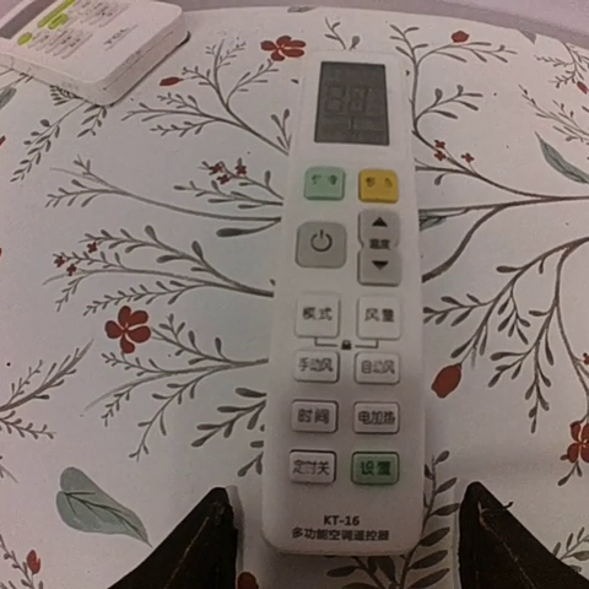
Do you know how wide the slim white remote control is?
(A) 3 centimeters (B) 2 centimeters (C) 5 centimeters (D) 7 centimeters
A
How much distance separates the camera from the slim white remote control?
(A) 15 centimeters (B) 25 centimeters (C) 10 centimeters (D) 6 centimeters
C
